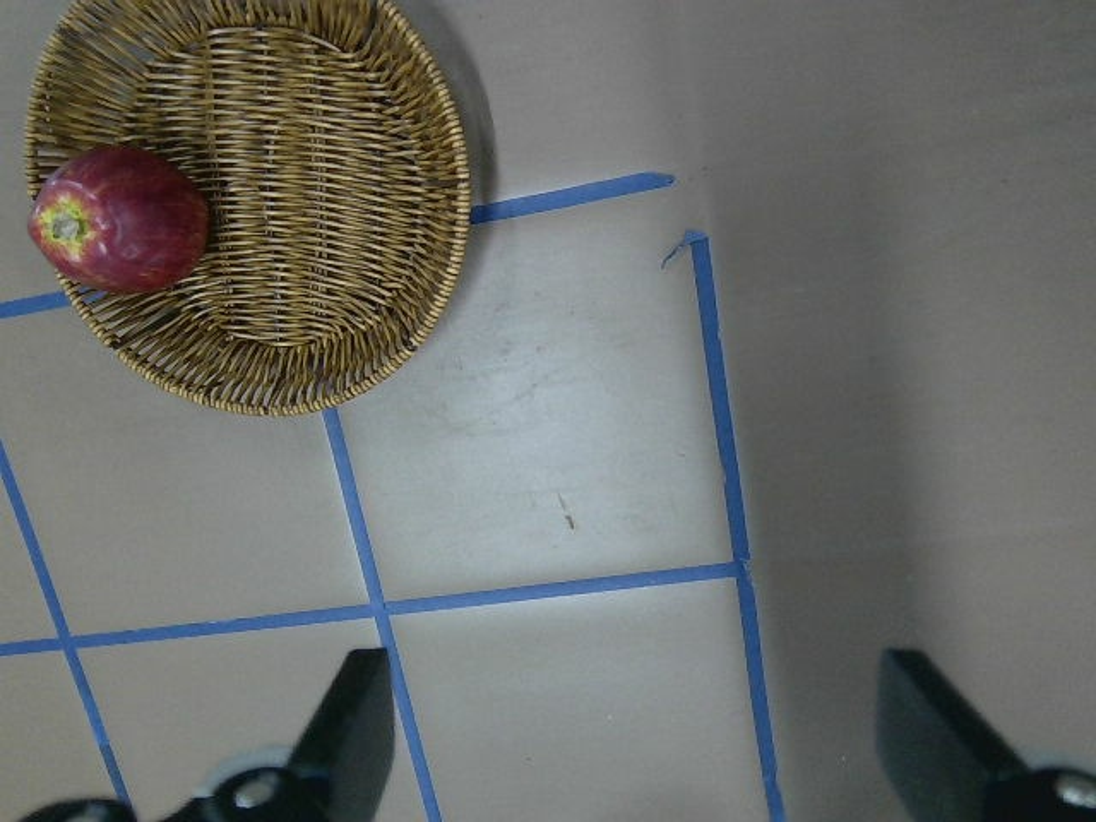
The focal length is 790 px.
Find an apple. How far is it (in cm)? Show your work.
Location: (120, 221)
Opposite edges: (97, 288), (146, 151)
Size in pixels = sqrt((146 - 97)^2 + (288 - 151)^2) = 145 px
Real size: about 8.0 cm
Distance = focal length * real size / size in pixels = 790 * 8.0 / 145 = 43.6 cm
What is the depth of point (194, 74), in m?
0.46
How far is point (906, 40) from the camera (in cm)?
40.7
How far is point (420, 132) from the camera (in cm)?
44.4
